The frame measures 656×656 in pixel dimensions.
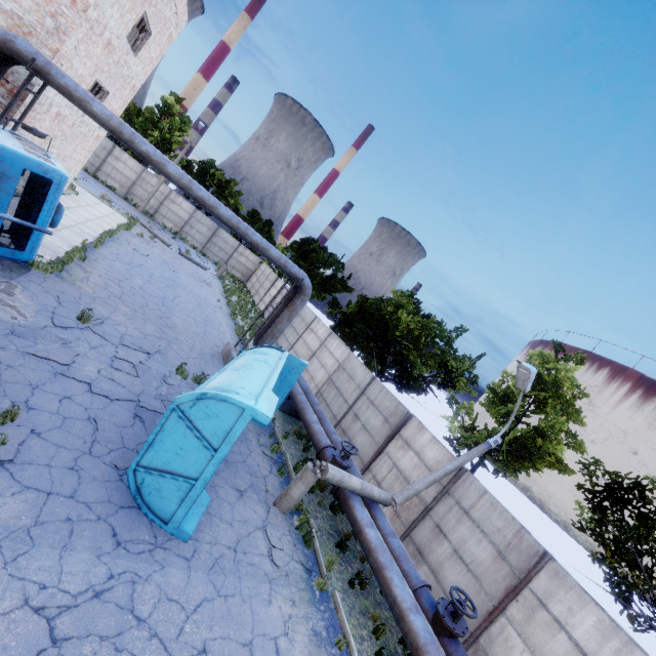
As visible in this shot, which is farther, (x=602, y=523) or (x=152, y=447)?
(x=602, y=523)

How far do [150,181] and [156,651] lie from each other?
125ft

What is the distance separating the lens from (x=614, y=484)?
10.2 m

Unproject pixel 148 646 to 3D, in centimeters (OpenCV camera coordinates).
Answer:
(-241, 427, 440)

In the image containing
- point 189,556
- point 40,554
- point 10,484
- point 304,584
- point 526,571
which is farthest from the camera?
point 526,571

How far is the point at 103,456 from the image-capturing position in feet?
20.9

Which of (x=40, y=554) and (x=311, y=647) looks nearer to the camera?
(x=40, y=554)

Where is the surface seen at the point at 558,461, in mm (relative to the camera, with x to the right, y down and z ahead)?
(9449, 5493, 13469)

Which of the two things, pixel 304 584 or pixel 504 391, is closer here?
pixel 304 584

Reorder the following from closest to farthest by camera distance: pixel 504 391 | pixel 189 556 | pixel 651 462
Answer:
1. pixel 189 556
2. pixel 504 391
3. pixel 651 462

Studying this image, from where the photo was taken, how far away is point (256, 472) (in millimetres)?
9422

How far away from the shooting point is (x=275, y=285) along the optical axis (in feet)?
107

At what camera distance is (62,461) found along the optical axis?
572 centimetres

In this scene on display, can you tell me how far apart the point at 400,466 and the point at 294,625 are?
272 inches

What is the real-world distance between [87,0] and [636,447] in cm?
8163

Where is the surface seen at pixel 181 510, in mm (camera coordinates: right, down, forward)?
(-2637, 3303, 5922)

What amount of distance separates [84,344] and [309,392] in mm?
8946

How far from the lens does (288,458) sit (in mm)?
11039

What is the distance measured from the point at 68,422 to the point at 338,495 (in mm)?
6984

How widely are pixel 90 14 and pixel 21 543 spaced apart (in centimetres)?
1521

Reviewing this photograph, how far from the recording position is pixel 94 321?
1023 cm

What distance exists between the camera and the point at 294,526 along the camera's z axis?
8492mm

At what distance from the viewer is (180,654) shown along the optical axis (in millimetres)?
4570
